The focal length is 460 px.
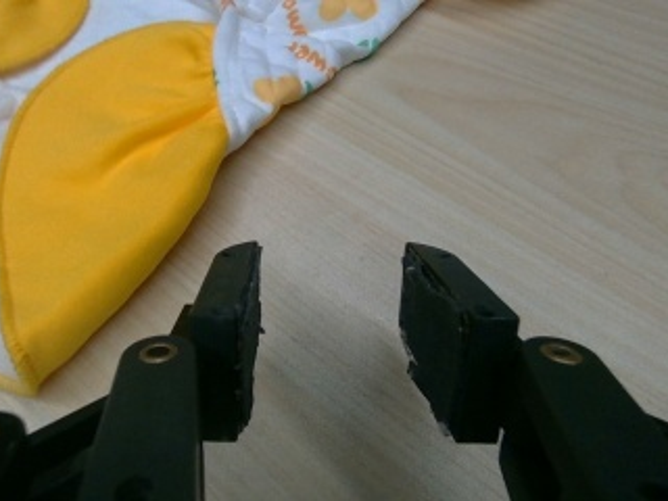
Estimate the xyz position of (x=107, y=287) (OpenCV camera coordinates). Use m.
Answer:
(-0.064, 0.010, 0.122)

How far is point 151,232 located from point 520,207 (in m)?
0.112

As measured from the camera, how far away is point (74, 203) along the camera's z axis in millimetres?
137

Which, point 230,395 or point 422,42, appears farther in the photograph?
point 422,42

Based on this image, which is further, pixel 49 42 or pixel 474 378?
pixel 49 42

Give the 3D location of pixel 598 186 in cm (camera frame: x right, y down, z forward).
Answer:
(8.2, -2.0, 15.0)

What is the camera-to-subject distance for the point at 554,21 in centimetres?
19.5

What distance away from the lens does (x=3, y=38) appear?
0.178 metres

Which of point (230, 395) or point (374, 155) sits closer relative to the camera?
point (230, 395)

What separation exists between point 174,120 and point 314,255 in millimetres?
68

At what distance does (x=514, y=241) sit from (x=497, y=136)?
0.042 m

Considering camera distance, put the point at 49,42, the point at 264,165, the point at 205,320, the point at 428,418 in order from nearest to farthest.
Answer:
the point at 205,320 → the point at 428,418 → the point at 264,165 → the point at 49,42

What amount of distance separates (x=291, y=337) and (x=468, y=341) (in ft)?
0.210

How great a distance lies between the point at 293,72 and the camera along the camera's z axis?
0.165 m

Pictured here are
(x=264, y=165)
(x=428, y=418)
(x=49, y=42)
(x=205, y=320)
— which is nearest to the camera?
(x=205, y=320)

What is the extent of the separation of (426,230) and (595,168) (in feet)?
0.201

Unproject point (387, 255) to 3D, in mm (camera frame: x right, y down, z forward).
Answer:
(15, 2, 135)

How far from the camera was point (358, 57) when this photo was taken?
0.179 meters

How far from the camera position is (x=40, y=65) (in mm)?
174

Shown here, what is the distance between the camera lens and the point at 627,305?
0.128 meters

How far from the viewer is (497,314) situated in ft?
0.219

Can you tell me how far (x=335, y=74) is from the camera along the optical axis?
0.577 ft
